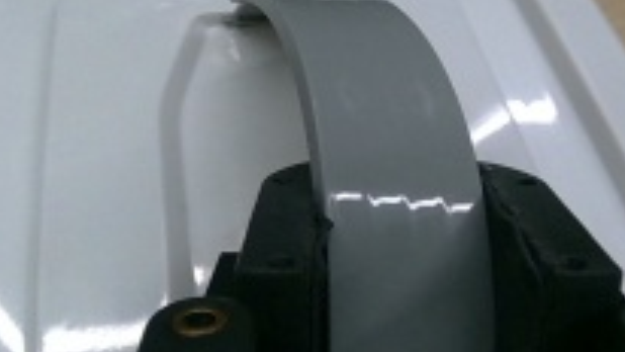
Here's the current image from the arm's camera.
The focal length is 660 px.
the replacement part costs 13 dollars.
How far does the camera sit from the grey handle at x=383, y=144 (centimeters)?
10.6 cm.
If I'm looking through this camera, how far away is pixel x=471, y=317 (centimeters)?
9.1 cm.
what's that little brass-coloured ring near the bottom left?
it looks like a metal insert around a hole.
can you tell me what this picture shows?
a smooth grey band sits between two black gripper-like parts, with a shiny white surface behind it.
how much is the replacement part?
it costs 13 dollars.
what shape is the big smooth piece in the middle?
it's a wide band that curves over at the top like an arch.
